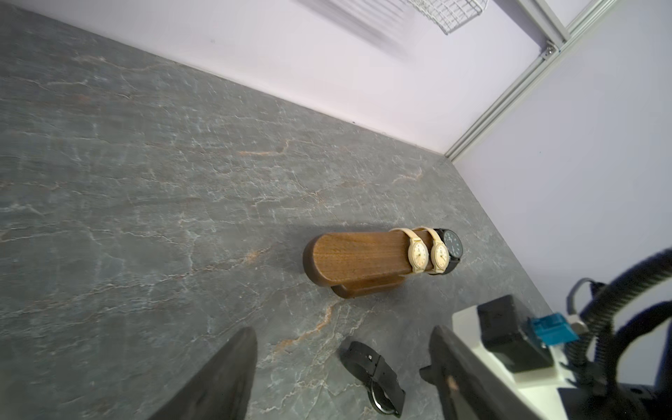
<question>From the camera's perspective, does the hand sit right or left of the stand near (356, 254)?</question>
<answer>left</answer>
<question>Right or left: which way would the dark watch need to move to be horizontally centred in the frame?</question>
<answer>left</answer>
